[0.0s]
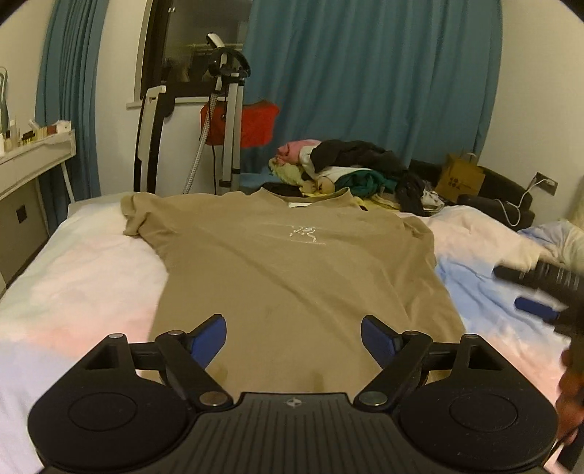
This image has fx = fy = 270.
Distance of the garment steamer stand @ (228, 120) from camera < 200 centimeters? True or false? True.
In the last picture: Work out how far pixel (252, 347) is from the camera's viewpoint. 27.9 centimeters.
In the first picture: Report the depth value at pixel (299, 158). 126.4 centimeters.
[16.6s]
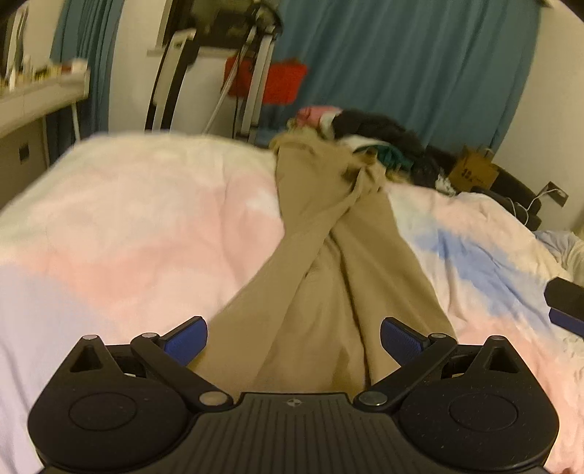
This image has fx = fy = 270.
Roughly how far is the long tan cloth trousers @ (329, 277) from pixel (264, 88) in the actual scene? 101.5 centimeters.
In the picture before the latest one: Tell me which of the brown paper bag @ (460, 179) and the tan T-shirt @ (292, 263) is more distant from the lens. The brown paper bag.
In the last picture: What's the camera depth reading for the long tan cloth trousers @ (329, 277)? 28.5 centimeters.
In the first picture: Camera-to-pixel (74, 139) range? 107.4 centimeters.
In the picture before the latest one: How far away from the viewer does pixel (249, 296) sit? 34.2 centimeters.
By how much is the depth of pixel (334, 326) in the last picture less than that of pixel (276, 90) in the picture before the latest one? 103.4 centimeters.
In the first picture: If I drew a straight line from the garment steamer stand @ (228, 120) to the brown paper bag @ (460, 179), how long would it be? 138.3 centimeters.
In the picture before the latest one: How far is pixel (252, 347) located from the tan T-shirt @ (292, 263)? 16.5 centimeters.
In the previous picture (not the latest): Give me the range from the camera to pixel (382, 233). 50.4 centimeters.
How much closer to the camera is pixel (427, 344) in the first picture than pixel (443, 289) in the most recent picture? 26.5 centimeters.
